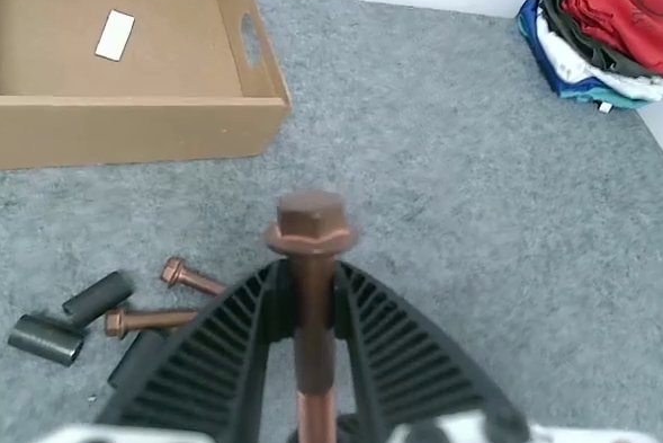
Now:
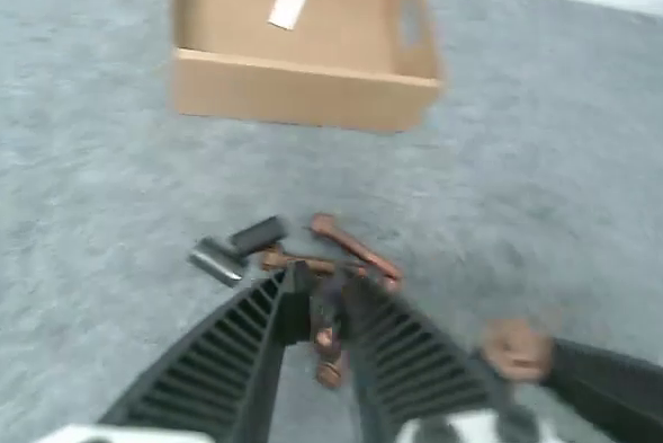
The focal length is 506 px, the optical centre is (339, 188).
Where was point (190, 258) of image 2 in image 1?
[11, 341]
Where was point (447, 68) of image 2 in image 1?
[299, 83]
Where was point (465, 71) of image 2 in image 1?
[319, 85]
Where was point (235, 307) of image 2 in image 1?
on the gripper
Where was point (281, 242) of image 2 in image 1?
[130, 300]
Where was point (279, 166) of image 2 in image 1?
[120, 212]
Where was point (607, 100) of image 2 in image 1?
[460, 99]
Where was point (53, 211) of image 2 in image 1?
out of view
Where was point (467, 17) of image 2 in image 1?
[316, 31]
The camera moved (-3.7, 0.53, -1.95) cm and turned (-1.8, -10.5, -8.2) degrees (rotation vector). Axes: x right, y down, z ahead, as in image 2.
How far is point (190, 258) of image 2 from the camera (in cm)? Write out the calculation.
Match in image 1: (11, 341)
Lens distortion: small
With the camera's turn undone = (11, 341) rotated by (1.8, 10.5, 8.2) degrees = (117, 273)
Shift in x = 117 - 190 = -73 px
Pixels from centre = 117 - 339 = -222 px
Depth = (focal length * move right - pixels from centre * move ahead) / shift = (506 * (-3.7) - (-222) * (-1.95)) / (-73) = (-1872.2 - 432.9) / (-73) = -2305.1 / (-73) = 31.6 cm
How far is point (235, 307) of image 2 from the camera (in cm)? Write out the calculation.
Match in image 1: it moves with the camera, so can't triangulate
Depth: about 10.7 cm
